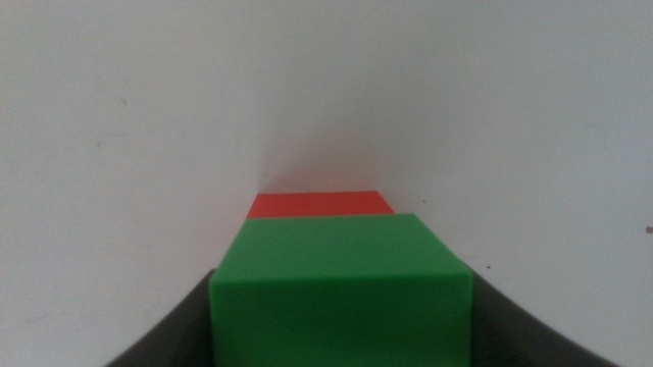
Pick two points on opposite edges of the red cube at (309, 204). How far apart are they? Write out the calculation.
Actual span ≈ 5.2 cm
Edge pixels: (251, 206), (385, 202)
Apparent span = √((385 − 251)² + (206 − 202)²) = 134 px
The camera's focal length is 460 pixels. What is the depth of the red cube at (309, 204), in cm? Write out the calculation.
Distance = focal length × actual span ÷ apparent span = 460 × 5.2 ÷ 134 = 17.9 cm
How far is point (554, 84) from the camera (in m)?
0.184
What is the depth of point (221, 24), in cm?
16.9
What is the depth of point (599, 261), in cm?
19.6
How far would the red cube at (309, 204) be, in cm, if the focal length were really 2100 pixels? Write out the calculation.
Distance = focal length × actual span ÷ apparent span = 2100 × 5.2 ÷ 134 = 81.5 cm
